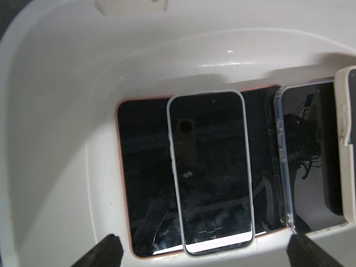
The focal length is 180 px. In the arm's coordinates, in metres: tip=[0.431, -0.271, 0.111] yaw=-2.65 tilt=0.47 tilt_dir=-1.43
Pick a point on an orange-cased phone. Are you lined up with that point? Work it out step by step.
Orange-cased phone: pixel (143, 171)
Going straight down, the gripper lands at: (190, 194)
Gap right in the image: about -0.044 m
Gap up in the image: about 0.020 m
Image right, in the arm's axes = (cos(yaw), sin(yaw)) = (cos(-2.65), sin(-2.65)) = (-0.882, -0.472)
Image up, in the arm's axes = (-sin(yaw), cos(yaw)) = (0.472, -0.882)
Move = gap right * image right + gap up * image up = -0.044 * (-0.882, -0.472) + 0.020 * (0.472, -0.882) = (0.048, 0.003) m
Target = tip + move = (0.431, -0.271) + (0.048, 0.003) = (0.479, -0.268) m
Length of the move = sqrt(0.048^2 + 0.003^2) = 0.048 m
Lined up (within 0.02 m)? 0.048 >= 0.02, so no
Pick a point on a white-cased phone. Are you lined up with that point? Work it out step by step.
White-cased phone: pixel (210, 171)
Going straight down, the gripper lands at: (190, 194)
Gap right in the image: about 0.018 m
Gap up in the image: about 0.020 m
Image right, in the arm's axes = (cos(yaw), sin(yaw)) = (cos(-2.65), sin(-2.65)) = (-0.882, -0.472)
Image up, in the arm's axes = (-sin(yaw), cos(yaw)) = (0.472, -0.882)
Move = gap right * image right + gap up * image up = 0.018 * (-0.882, -0.472) + 0.020 * (0.472, -0.882) = (-0.006, -0.026) m
Target = tip + move = (0.431, -0.271) + (-0.006, -0.026) = (0.425, -0.297) m
Length of the move = sqrt((-0.006)^2 + (-0.026)^2) = 0.027 m
Lined up (within 0.02 m)? 0.027 >= 0.02, so no
